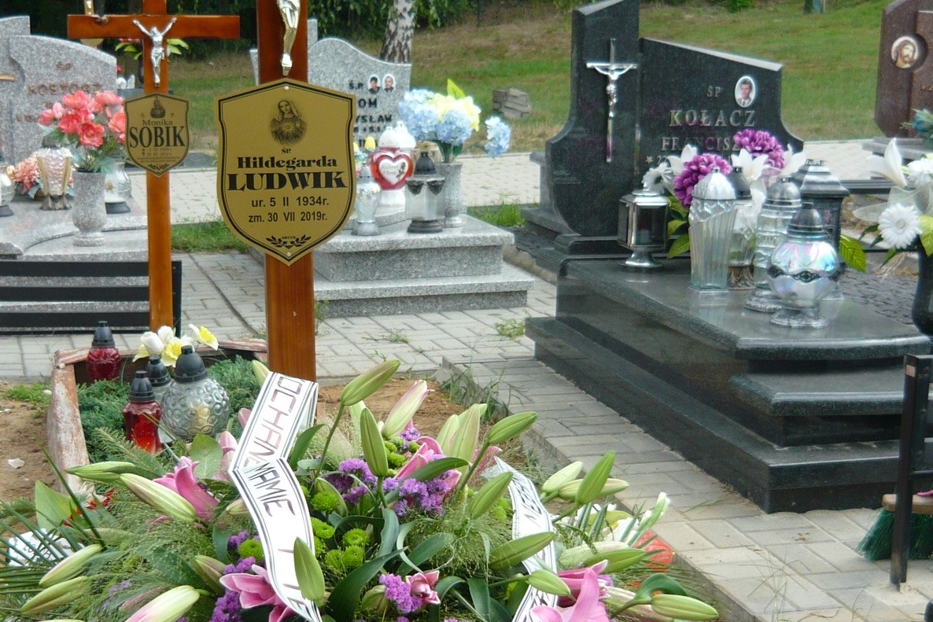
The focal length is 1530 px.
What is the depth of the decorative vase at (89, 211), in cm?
660.0
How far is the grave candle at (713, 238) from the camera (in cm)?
487.0
